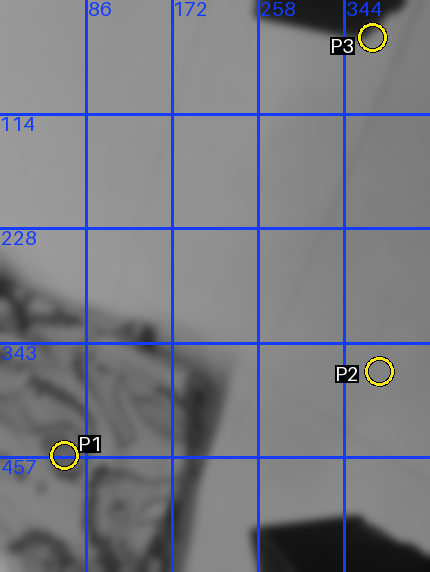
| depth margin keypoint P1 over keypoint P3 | 0.077 m |
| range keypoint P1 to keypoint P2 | 0.176 m |
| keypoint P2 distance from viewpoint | 0.190 m |
